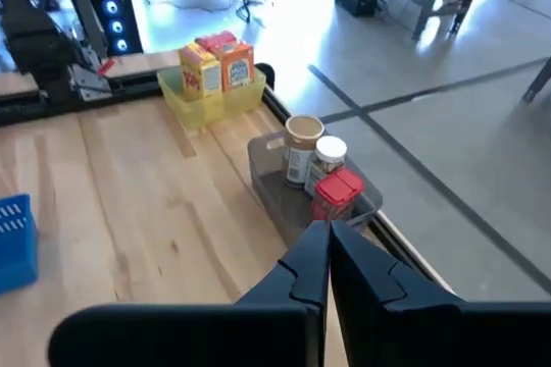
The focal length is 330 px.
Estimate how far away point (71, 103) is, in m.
0.617
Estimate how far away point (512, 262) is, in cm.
158.3
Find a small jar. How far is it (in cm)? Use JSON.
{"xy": [329, 161], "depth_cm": 47.7}
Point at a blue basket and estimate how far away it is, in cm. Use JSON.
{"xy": [6, 223], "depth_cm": 43.4}
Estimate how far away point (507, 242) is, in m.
1.666
